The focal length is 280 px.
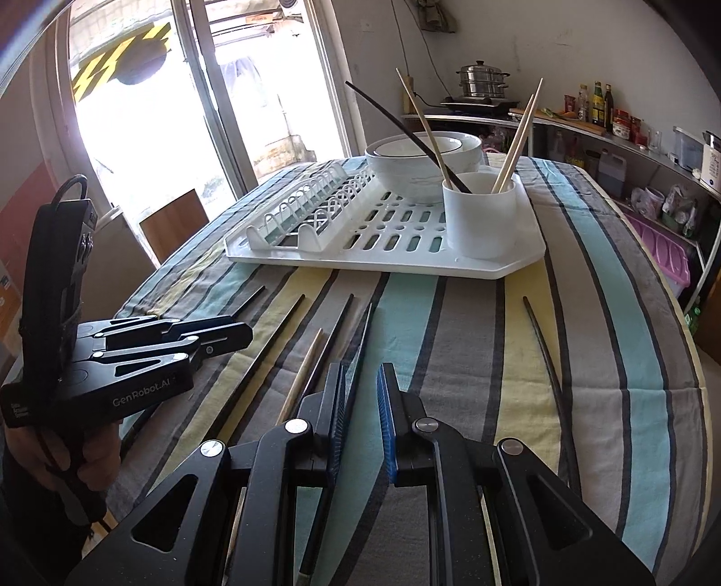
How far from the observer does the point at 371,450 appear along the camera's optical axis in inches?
5.65

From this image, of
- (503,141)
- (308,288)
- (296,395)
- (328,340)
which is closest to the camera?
(296,395)

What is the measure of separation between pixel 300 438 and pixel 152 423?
0.205 m

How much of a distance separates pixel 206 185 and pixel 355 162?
2.958 ft

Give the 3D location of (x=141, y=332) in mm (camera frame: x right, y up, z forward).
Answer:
(-149, -21, 147)

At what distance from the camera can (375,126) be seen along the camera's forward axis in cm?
127.7

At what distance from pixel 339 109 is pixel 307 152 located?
4.841ft

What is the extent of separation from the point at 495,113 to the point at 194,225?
4.733ft

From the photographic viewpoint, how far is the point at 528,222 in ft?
0.804

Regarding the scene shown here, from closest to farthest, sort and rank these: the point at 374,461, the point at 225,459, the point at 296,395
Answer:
the point at 225,459 < the point at 374,461 < the point at 296,395

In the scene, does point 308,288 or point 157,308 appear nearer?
point 308,288

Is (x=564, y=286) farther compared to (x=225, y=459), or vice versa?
(x=564, y=286)

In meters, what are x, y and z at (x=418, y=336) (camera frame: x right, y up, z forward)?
(0.044, -0.024, 0.197)

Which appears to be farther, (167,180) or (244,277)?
(167,180)

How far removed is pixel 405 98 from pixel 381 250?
146.7 centimetres

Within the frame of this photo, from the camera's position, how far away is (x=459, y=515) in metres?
0.043

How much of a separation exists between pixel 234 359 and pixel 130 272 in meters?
0.954

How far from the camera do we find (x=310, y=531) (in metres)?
0.111

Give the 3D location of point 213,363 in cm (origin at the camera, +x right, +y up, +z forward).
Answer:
(-12.7, -5.3, 21.7)

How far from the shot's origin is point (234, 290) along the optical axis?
29.2cm

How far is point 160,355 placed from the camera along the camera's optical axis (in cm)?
12.3

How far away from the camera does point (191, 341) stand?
142 mm

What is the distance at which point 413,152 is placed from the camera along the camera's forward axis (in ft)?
1.156
